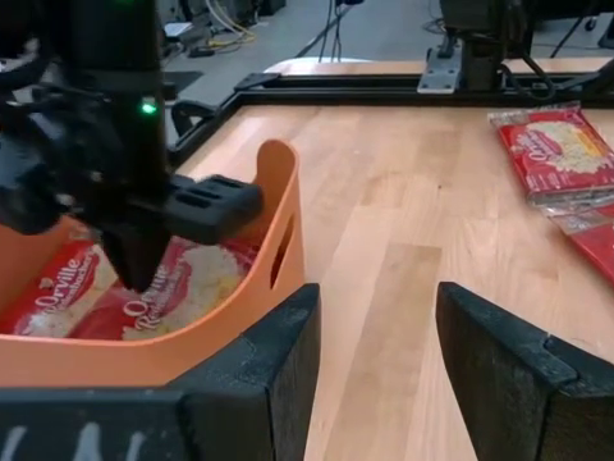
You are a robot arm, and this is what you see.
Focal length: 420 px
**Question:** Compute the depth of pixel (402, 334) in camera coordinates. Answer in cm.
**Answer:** 30.3 cm

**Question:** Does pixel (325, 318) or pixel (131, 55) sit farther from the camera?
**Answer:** Pixel (325, 318)

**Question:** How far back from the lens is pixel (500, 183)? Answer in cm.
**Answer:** 41.5 cm

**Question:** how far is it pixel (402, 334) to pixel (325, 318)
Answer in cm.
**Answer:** 6.2 cm

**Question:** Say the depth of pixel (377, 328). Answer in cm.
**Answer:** 31.1 cm

